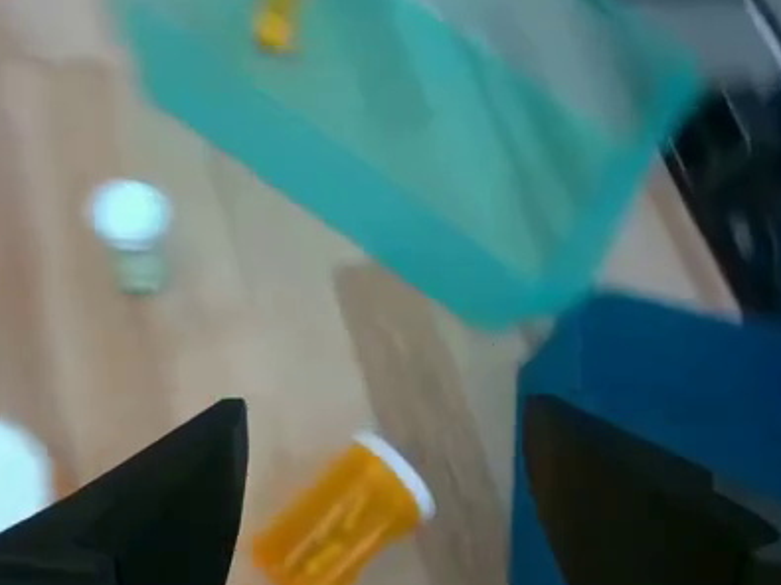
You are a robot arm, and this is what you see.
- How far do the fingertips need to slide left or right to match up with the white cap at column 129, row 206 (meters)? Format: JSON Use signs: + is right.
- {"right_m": -0.086}
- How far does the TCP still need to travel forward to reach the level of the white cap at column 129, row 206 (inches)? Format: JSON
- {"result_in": 6.0}
